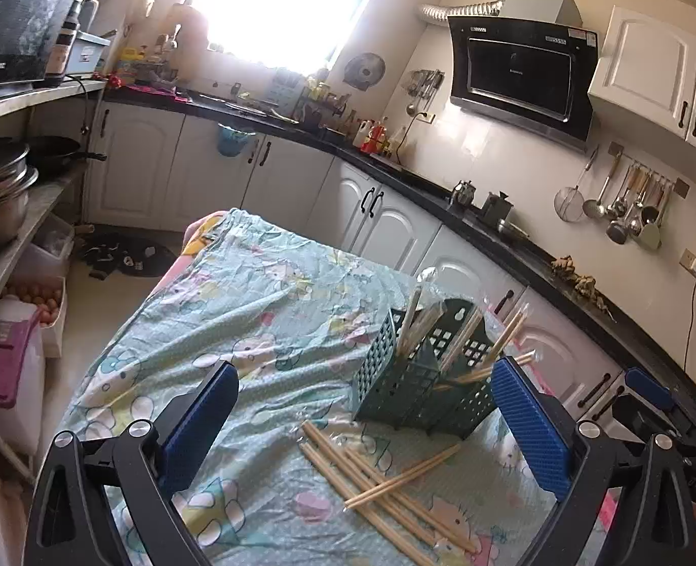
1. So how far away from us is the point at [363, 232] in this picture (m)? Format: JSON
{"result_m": 1.40}
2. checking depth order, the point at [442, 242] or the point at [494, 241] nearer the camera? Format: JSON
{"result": "point at [494, 241]"}
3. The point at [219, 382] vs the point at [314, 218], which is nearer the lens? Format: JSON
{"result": "point at [219, 382]"}
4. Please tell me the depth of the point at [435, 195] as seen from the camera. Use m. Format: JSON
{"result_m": 1.32}
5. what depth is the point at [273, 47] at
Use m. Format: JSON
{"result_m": 1.53}
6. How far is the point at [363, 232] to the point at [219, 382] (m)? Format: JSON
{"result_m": 1.34}
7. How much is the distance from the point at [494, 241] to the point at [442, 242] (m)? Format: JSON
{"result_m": 0.21}
